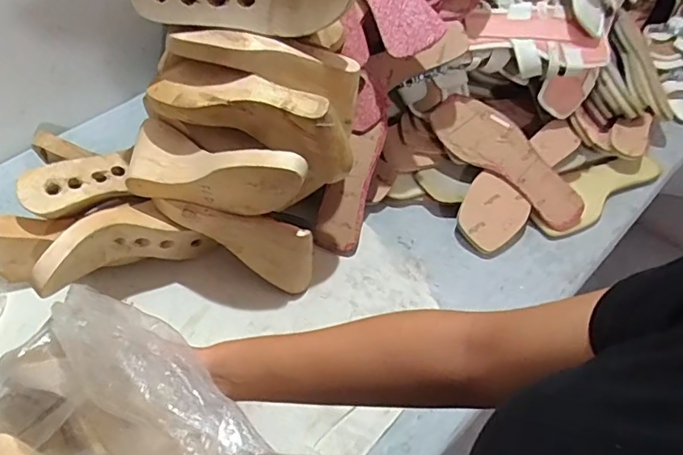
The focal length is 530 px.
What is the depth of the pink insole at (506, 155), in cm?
73.5
